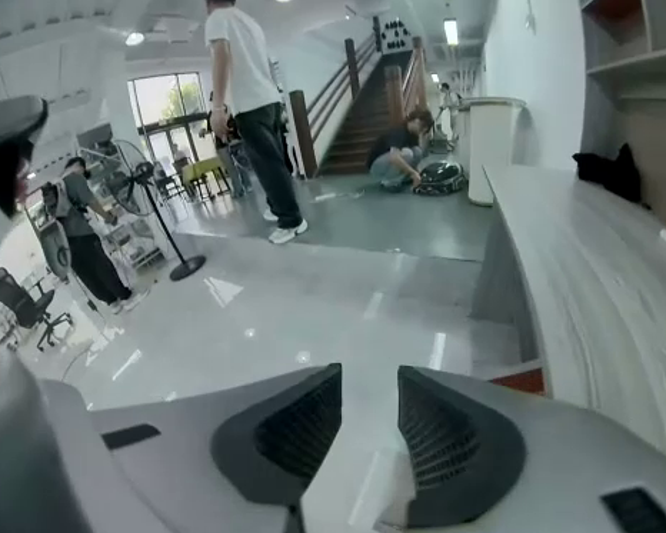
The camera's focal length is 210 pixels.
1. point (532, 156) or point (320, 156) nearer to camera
Point (532, 156)
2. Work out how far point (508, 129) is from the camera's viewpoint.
Around 1.01 m
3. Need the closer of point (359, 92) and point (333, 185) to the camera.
Point (333, 185)
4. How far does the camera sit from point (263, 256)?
Around 1.65 m
